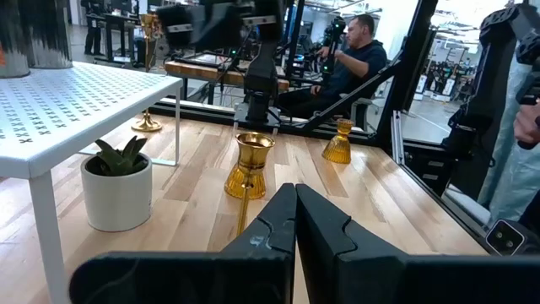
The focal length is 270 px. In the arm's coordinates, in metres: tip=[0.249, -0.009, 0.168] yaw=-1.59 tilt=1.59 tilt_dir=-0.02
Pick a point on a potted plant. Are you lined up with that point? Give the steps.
Potted plant: at (118, 186)
Spot straight below the gripper: below the image
Offset right in the image ≈ -0.171 m
Offset up in the image ≈ 0.182 m
Image right, in the arm's axes = (cos(yaw), sin(yaw)) = (cos(-1.59), sin(-1.59)) = (-0.019, -1.000)
Image up, in the arm's axes = (-sin(yaw), cos(yaw)) = (1.000, -0.019)
Move = offset right · image right + offset up · image up = -0.171 · (-0.019, -1.000) + 0.182 · (1.000, -0.019) = (0.185, 0.168) m
Target = tip + move = (0.249, -0.009) + (0.185, 0.168) = (0.434, 0.159) m
Distance to move = √(0.185² + 0.168²) = 0.250 m
Lined up (within 0.02 m)? 0.250 ≥ 0.02, so no
